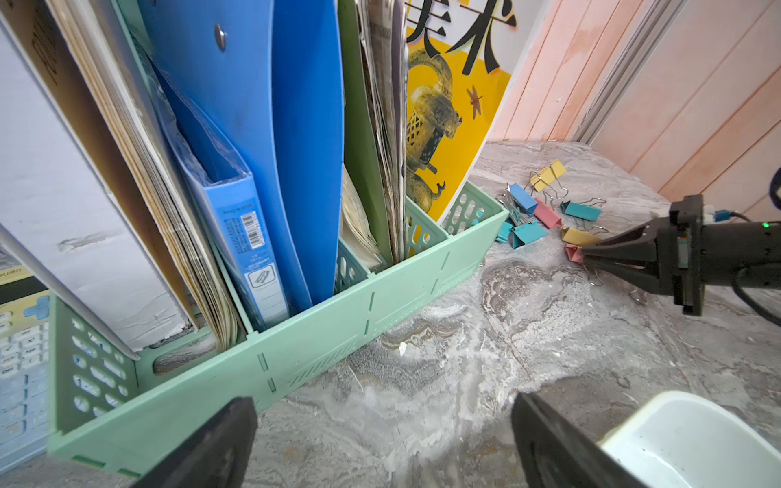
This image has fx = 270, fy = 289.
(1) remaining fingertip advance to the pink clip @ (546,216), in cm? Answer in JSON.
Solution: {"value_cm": 32.2}
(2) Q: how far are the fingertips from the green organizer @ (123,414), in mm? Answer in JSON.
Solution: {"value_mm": 117}
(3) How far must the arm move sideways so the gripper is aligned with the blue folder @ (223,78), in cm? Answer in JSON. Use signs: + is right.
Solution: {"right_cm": -6.5}
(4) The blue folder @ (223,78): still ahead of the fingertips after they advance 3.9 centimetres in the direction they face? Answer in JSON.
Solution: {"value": true}
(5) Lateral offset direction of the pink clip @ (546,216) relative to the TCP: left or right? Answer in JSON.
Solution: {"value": "right"}
